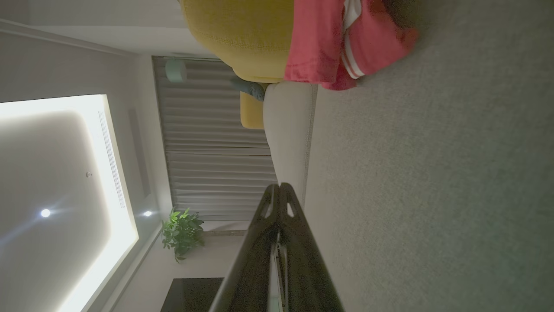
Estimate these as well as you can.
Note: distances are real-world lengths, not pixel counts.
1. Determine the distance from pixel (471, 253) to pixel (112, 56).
3853mm
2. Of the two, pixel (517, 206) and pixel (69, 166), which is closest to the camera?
Pixel (517, 206)
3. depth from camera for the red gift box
This photo doesn't show any red gift box.
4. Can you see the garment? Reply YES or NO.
YES
